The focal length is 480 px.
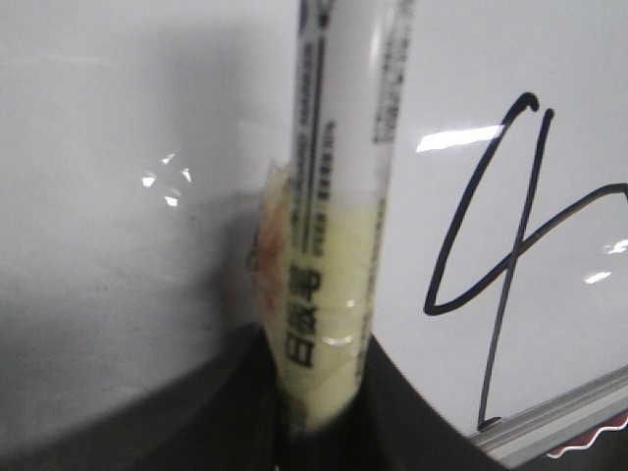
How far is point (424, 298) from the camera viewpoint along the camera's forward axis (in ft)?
0.482

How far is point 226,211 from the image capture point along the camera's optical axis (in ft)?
0.372

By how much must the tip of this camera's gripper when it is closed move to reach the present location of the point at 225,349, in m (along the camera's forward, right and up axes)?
(0.005, -0.022, 0.000)

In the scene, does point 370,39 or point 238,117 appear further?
point 238,117

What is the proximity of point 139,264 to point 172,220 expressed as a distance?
1.2cm

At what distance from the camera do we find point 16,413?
104mm

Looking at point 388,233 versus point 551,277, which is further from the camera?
point 551,277

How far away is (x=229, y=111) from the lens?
0.109 m

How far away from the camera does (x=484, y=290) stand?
0.517 ft

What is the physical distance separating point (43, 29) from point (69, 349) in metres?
0.065

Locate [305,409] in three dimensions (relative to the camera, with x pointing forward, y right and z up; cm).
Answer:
(8.6, -0.2, -3.4)

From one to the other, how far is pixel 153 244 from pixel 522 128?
0.366 ft

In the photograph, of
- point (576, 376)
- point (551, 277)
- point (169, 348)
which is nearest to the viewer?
point (169, 348)

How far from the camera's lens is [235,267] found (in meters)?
0.117

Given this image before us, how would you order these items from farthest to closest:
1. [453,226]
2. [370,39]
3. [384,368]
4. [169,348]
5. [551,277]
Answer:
[551,277] > [453,226] > [169,348] > [384,368] > [370,39]

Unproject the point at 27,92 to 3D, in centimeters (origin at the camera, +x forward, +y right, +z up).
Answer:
(9.2, -5.4, 2.3)

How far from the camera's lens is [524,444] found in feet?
0.591

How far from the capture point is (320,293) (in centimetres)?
7.7

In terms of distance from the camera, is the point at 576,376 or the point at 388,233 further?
the point at 576,376

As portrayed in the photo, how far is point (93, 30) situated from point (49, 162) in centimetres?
2.7

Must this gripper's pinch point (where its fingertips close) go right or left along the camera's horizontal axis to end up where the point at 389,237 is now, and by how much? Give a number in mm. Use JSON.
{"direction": "right", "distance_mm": 21}

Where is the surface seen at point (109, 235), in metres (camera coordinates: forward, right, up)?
(0.104, -0.044, -0.004)

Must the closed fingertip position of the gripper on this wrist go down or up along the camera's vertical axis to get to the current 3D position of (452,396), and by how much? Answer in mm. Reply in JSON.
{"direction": "down", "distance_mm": 27}

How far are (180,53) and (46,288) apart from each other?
0.056 metres

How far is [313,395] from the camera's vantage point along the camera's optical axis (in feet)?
0.278

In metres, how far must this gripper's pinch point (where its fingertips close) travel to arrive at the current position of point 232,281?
0.026
